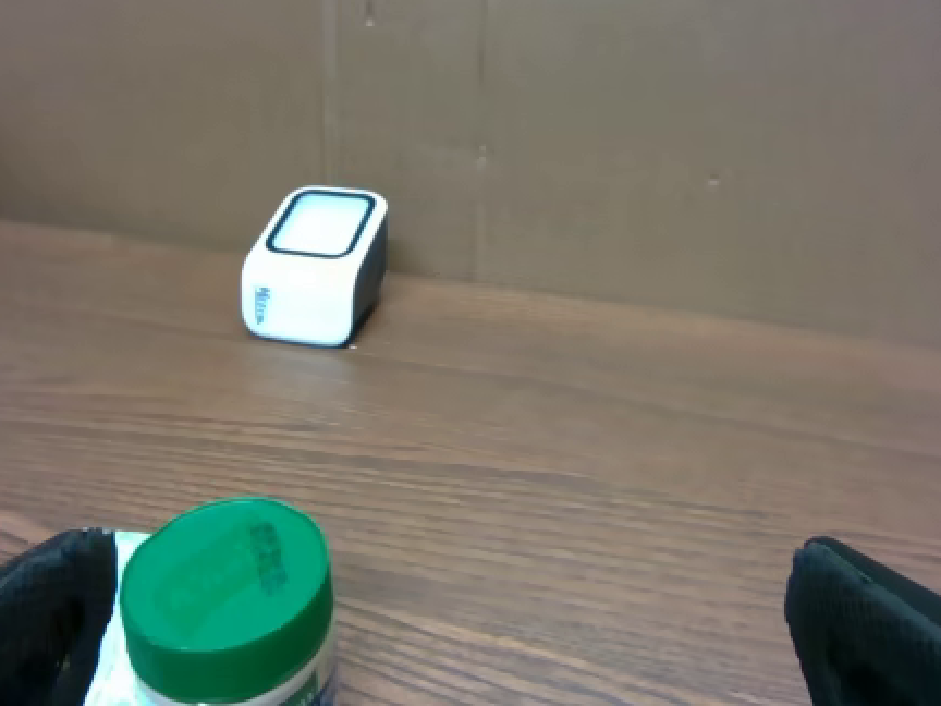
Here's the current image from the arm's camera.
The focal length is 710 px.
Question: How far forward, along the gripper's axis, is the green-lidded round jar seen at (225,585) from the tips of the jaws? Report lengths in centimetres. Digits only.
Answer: 9

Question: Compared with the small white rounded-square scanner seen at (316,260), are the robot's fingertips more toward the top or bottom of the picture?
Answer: Bottom

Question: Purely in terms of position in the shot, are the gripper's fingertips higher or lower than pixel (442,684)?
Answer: Higher

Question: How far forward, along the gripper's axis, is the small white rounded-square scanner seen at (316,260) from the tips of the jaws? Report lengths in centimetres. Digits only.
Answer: 42

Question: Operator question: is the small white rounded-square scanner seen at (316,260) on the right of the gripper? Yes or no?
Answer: No

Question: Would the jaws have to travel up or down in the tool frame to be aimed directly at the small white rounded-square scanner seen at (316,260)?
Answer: down

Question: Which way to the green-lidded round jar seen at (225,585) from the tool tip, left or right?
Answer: left

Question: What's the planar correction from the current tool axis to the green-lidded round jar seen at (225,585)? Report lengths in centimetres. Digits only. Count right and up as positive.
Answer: -7, -10

